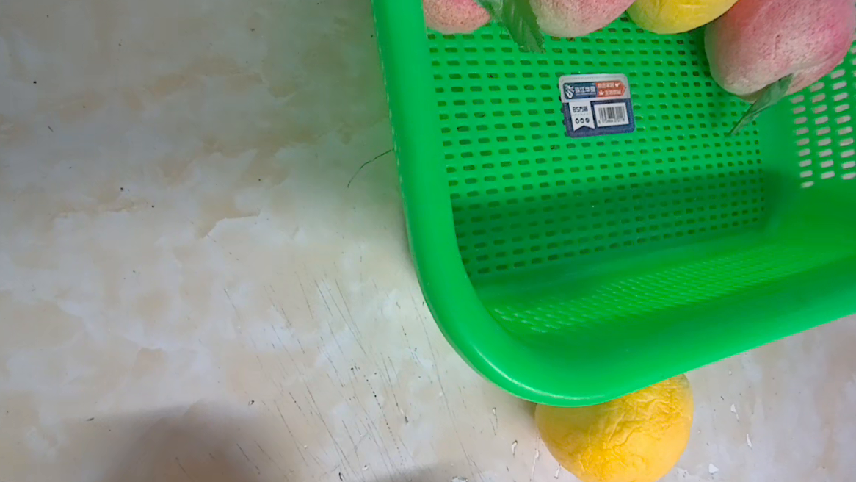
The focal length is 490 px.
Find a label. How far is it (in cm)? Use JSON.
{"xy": [596, 98], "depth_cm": 29.6}
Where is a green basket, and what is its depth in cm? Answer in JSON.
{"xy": [615, 259], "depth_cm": 29.8}
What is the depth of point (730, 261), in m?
0.309
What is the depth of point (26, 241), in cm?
19.1
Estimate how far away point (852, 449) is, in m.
0.402
